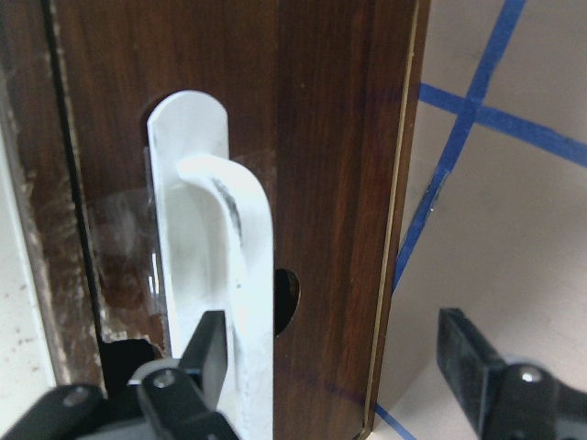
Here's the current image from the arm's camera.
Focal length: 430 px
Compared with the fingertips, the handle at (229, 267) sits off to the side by 3 cm to the left.
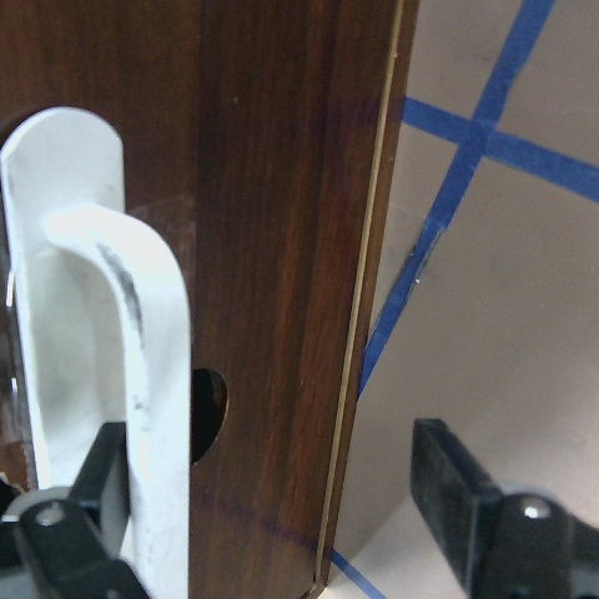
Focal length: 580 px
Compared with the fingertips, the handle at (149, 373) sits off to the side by 3 cm to the left.
